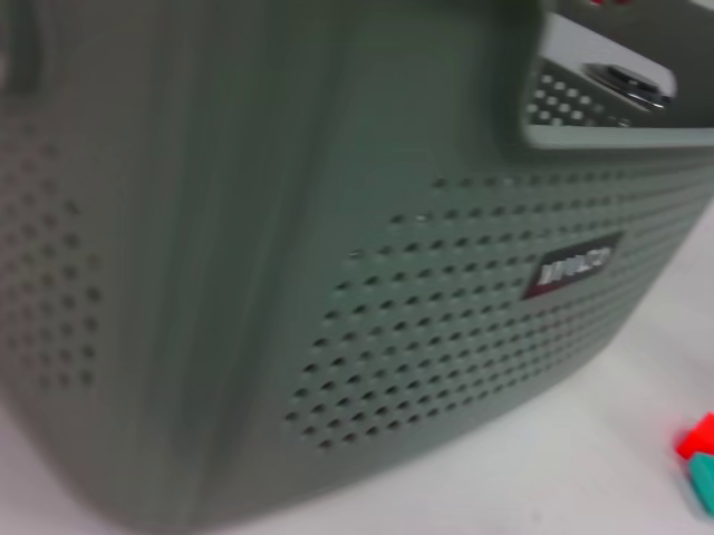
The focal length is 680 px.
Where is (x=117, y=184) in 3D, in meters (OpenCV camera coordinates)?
(-0.053, -0.020, 0.156)

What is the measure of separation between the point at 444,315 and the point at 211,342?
0.281 ft

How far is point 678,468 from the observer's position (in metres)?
0.353

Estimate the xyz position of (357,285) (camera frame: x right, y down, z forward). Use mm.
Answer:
(2, 4, 180)

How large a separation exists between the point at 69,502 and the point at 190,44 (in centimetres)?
16.5

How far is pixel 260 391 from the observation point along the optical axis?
7.28 inches

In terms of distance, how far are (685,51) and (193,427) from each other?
0.346 meters

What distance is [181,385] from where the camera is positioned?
17.5 centimetres

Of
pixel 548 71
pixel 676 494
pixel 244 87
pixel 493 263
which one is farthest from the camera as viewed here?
pixel 548 71

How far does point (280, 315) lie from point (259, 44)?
0.069m

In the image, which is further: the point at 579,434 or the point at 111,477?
the point at 579,434

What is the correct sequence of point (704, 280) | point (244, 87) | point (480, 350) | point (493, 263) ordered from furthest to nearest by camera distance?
point (704, 280), point (480, 350), point (493, 263), point (244, 87)

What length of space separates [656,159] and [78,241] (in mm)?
195

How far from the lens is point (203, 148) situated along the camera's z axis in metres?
0.140

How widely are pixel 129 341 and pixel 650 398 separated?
1.079ft

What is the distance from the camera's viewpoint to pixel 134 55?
0.453 feet

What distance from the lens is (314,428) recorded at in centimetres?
21.5

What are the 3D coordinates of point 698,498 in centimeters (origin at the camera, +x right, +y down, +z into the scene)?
(17.2, 11.2, 33.7)

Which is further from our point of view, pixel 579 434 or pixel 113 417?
pixel 579 434

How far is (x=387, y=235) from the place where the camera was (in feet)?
0.573

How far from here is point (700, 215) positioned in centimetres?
35.2

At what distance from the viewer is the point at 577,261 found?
256 mm
